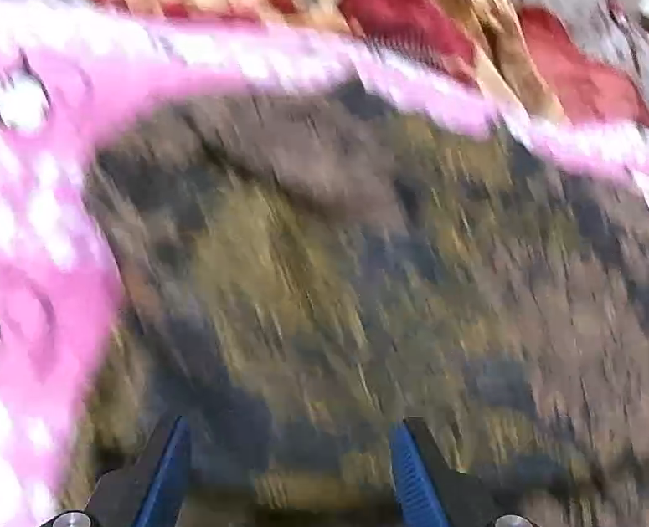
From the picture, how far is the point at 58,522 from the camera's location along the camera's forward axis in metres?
0.069

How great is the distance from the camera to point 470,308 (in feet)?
0.763

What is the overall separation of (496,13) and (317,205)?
73.3 centimetres

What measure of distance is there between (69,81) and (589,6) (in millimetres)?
1108

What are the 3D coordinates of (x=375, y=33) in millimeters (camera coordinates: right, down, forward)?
(79, -341, 706)

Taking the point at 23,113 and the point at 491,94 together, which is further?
the point at 491,94

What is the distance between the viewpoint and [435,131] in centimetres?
30.3

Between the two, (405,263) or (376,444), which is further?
(405,263)

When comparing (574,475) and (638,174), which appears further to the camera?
(638,174)

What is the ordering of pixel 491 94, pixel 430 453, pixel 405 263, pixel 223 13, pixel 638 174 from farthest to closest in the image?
pixel 491 94 > pixel 638 174 > pixel 223 13 > pixel 405 263 > pixel 430 453

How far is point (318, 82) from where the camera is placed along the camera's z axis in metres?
0.306

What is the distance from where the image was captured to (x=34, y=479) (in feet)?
0.428

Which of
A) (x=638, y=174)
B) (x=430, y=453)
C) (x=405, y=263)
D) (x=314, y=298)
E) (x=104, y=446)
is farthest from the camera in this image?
(x=638, y=174)

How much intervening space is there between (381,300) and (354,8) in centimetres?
60.7

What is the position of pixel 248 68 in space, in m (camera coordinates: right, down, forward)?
(-0.045, -0.120, 0.298)

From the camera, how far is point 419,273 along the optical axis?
242mm

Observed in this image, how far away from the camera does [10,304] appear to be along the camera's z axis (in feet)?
0.583

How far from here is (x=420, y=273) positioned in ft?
0.796

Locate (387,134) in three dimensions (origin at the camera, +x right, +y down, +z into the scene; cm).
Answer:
(3.7, -7.5, 29.1)

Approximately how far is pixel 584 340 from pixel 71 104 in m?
0.295

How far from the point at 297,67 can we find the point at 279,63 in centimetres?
1.3

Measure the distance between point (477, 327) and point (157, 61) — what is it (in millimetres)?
222

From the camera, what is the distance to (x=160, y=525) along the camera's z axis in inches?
3.15
